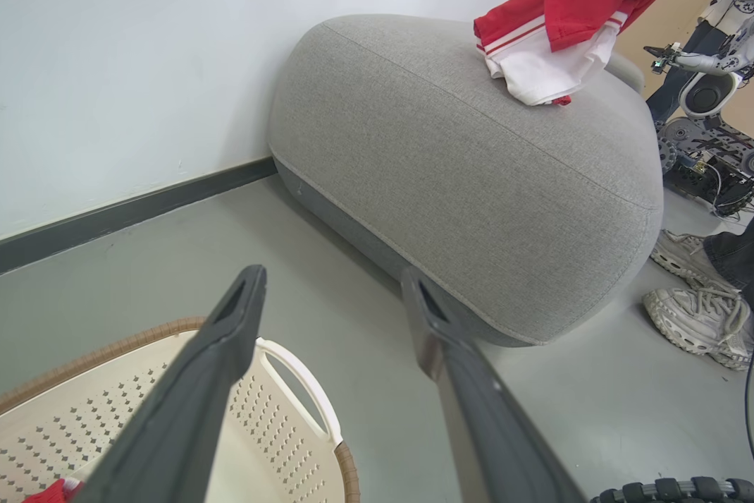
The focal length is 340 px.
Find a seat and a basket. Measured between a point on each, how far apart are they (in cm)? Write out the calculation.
Seat: at (456, 171), depth: about 40.4 cm
Basket: at (301, 369), depth: about 29.0 cm
Difference across the image: about 26.6 cm
Depth difference = 40.4 - 29.0 = 11.4 cm
Distance = sqrt(difference across the image^2 + depth difference^2) = sqrt(26.6^2 + 11.4^2) = 28.9 cm
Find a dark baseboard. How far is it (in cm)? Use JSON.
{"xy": [55, 235], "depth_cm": 43.4}
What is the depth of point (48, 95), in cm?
33.9
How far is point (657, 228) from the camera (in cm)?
37.0
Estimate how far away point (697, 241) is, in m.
0.923
